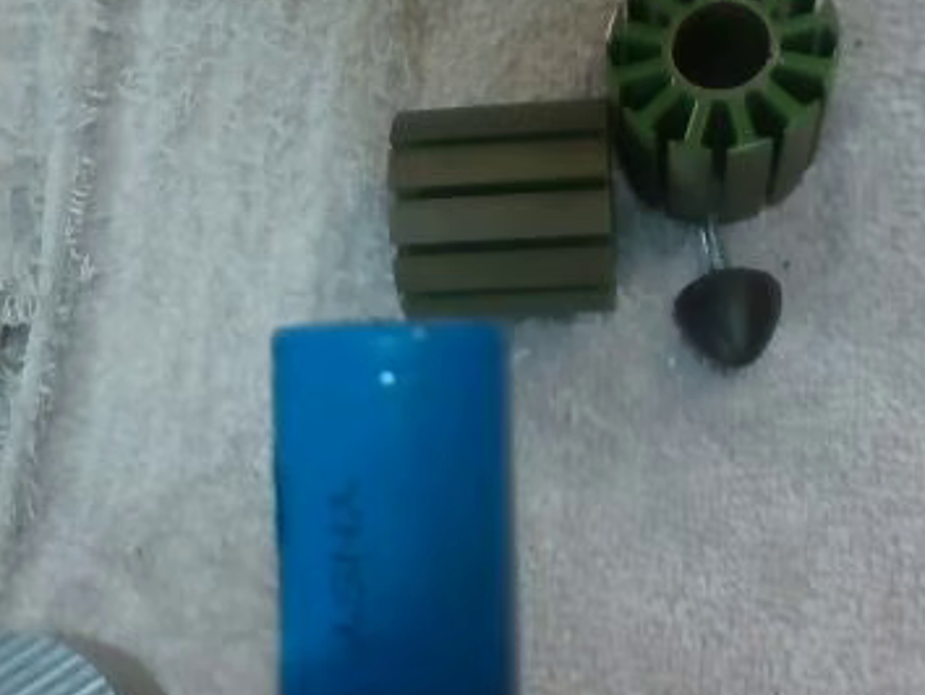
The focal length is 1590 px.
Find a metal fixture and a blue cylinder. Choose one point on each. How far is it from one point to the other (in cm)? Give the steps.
Metal fixture: pixel (719, 43), depth ≈ 28.5 cm
Blue cylinder: pixel (401, 649), depth ≈ 9.5 cm
Difference in the image plane ≈ 9.9 cm
Depth difference = 28.5 - 9.5 = 19.0 cm
Total distance = √(difference in the image plane² + depth difference²) = √(9.9² + 19.0²) = 21.4 cm
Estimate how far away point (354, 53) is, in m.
0.34
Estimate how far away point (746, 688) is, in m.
0.29
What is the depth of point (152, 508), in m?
0.32
